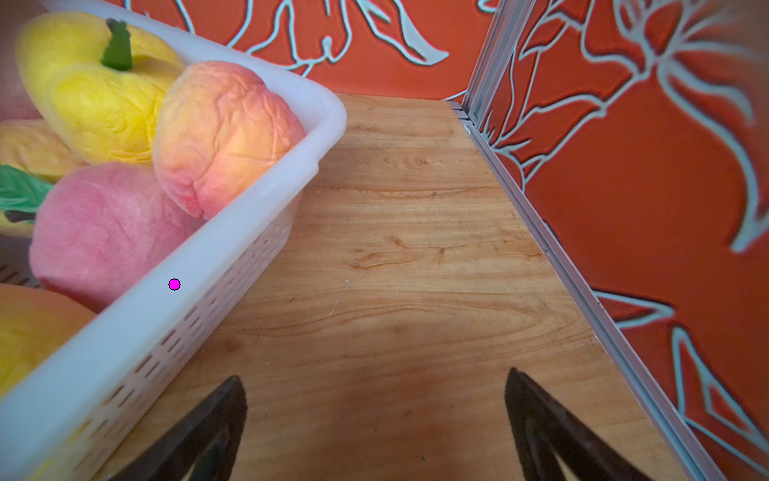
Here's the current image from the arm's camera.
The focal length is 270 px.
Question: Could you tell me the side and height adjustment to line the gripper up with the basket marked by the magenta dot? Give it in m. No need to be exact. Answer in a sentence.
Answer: Aligning the claw with the basket marked by the magenta dot in the gripper's frame takes 0.06 m to the left and 0.04 m up.

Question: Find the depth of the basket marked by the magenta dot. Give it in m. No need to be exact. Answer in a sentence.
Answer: The distance between the camera and the basket marked by the magenta dot comes out to 0.08 m.

